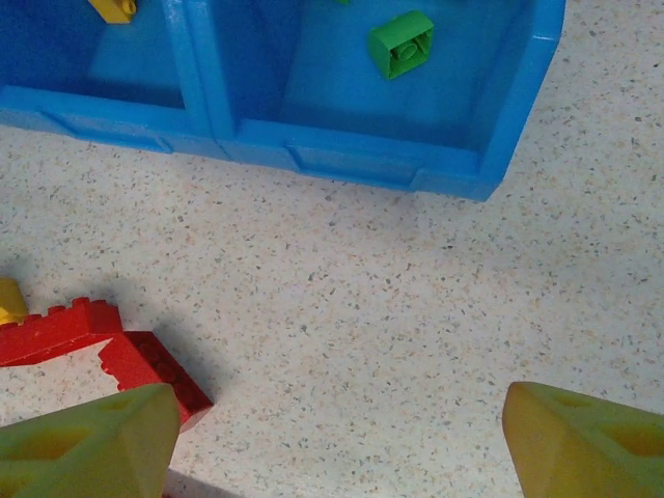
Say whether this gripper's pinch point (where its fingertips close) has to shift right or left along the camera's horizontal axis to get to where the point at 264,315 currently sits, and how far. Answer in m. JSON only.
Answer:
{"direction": "left", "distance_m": 0.045}

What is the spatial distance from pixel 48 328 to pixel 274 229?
5.66 inches

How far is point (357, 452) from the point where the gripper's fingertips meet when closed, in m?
0.161

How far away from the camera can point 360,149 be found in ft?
0.684

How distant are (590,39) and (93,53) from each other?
351 mm

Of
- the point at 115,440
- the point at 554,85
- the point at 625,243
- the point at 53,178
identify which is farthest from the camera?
the point at 53,178

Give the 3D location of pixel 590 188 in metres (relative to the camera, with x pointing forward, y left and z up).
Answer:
(0.248, -0.159, 0.040)

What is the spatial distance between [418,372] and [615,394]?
10.9 cm

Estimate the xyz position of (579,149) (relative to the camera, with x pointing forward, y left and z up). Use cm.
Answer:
(25.3, -15.5, 6.5)

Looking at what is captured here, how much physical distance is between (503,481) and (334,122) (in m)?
0.237

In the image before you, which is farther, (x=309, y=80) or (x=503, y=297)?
(x=309, y=80)

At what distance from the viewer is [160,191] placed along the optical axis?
0.278 m

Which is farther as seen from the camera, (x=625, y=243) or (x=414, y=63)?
(x=414, y=63)

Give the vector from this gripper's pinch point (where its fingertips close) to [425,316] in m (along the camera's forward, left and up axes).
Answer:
(0.150, -0.054, -0.004)

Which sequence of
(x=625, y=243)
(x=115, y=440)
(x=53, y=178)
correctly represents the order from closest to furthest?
(x=115, y=440), (x=625, y=243), (x=53, y=178)

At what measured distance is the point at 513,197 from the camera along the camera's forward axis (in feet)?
0.827

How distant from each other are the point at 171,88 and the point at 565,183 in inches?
10.75

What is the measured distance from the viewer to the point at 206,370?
251 mm

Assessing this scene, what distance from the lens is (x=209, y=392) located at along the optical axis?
0.814ft

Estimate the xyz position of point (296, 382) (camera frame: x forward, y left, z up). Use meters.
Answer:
(0.244, 0.022, -0.078)

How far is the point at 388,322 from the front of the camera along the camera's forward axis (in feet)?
0.804

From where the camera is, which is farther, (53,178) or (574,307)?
(53,178)

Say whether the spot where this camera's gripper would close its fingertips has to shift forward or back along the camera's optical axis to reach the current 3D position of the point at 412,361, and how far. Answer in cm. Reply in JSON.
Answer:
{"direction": "forward", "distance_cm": 14.6}

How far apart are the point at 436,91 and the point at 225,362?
0.220 metres

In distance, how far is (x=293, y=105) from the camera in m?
0.275

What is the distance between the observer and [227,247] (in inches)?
10.44

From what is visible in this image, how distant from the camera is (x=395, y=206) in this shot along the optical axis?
0.849ft
